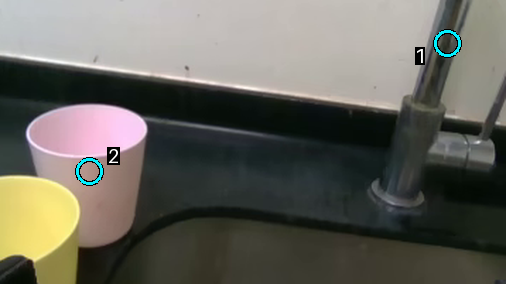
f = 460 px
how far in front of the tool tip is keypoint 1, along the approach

23.6 cm

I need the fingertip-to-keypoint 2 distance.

18.9 cm

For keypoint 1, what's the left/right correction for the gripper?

right: 11.0 cm

